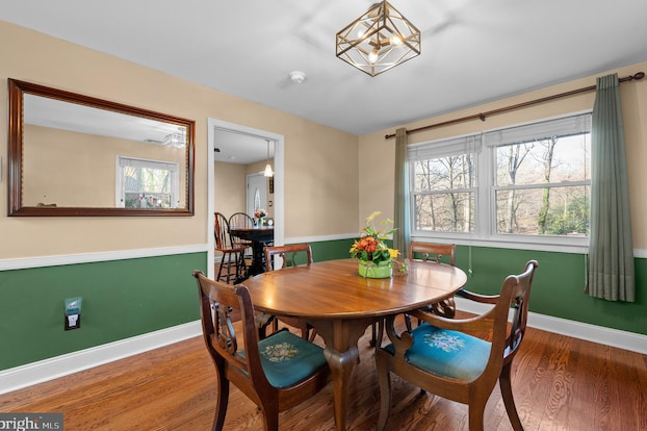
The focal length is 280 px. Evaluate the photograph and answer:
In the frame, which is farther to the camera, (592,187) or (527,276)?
(592,187)

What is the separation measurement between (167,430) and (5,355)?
1.34 metres

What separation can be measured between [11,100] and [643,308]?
16.5ft

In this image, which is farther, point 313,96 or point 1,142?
point 313,96

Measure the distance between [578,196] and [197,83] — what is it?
3.86 meters

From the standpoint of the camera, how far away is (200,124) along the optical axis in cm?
274

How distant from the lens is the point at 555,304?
8.96 ft

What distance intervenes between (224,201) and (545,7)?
637 cm

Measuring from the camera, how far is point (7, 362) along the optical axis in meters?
1.86

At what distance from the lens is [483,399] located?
1111 millimetres

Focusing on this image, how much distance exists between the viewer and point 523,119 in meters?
2.92

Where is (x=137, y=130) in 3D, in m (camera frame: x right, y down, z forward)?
(-1.60, -0.73, 2.40)

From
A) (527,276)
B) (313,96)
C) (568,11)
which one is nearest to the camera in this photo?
(527,276)

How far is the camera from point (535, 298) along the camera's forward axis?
284cm

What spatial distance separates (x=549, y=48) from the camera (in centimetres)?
216

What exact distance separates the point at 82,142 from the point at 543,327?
4424 millimetres

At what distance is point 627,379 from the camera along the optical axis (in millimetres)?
1935

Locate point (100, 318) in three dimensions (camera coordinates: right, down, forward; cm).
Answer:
(-175, 80, 220)

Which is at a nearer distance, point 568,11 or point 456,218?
point 568,11

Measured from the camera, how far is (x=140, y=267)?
7.89 ft

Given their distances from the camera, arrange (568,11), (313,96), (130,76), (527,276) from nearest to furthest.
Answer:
(527,276) < (568,11) < (130,76) < (313,96)

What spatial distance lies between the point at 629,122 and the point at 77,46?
14.8 ft

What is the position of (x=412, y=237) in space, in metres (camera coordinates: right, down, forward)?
(1.22, 0.31, 3.83)
